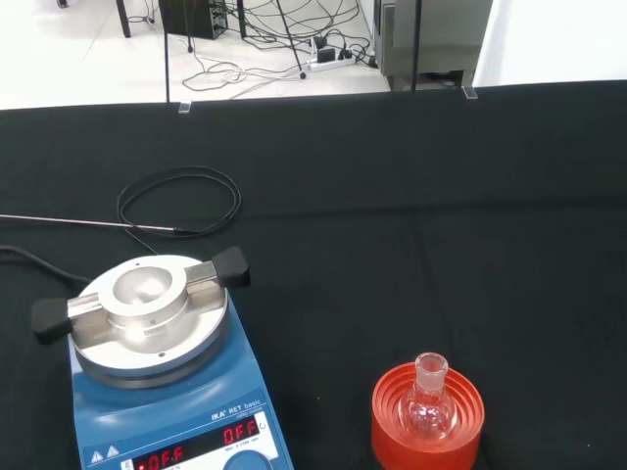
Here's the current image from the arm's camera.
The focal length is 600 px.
Which is further off, the red stand near column 427, row 456 or point column 557, row 295? point column 557, row 295
Estimate the distance between the camera and point column 573, row 88. Give it in millimetres. 1057
I need the depth offset of point column 573, row 30 relative to point column 452, row 238, please. Give it in millimetres. 722
Work out which of point column 232, row 154 and point column 38, row 256 is closer to the camera. point column 38, row 256
